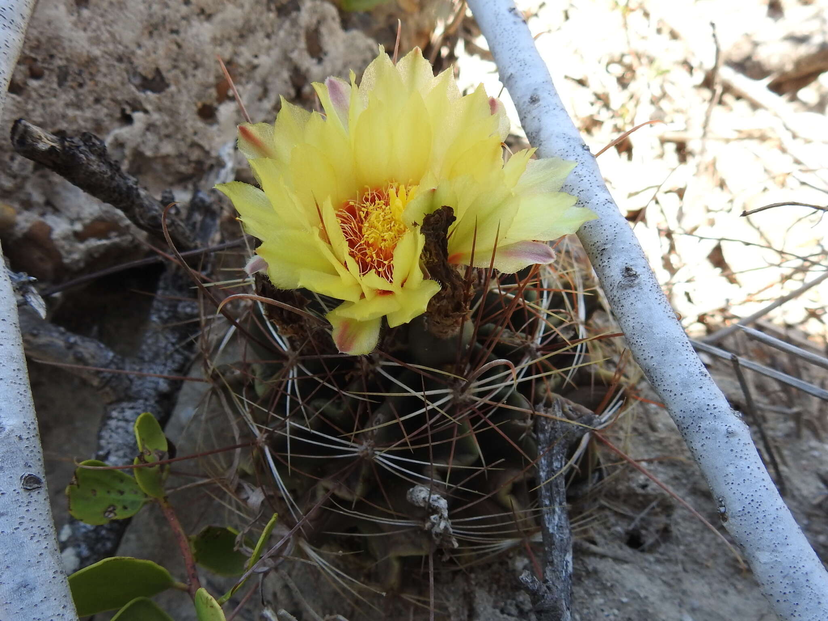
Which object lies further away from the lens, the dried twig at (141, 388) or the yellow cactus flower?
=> the dried twig
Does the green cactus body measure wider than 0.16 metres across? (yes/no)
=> no
